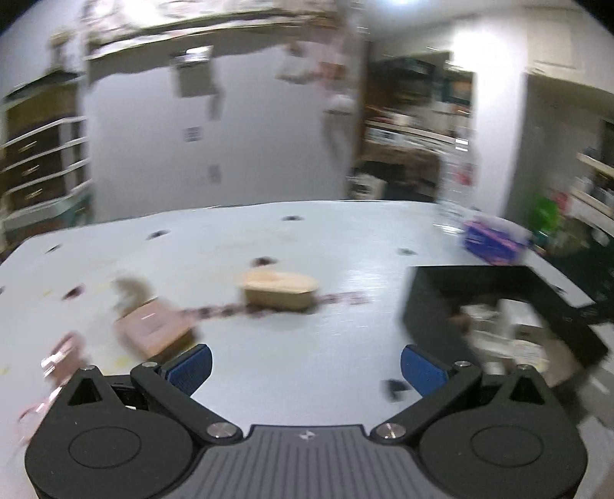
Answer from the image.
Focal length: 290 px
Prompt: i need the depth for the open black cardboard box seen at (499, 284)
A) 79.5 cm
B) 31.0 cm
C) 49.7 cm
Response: B) 31.0 cm

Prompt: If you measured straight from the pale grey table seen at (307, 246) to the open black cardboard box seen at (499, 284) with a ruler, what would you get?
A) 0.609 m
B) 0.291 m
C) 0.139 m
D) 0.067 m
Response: B) 0.291 m

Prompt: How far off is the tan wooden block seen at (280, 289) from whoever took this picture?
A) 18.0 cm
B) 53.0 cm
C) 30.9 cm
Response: C) 30.9 cm

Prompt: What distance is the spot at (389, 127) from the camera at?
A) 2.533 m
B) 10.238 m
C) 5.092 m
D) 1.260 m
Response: A) 2.533 m

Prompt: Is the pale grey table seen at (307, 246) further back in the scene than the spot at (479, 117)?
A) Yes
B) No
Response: B) No

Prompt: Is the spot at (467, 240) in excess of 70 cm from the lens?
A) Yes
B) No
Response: B) No

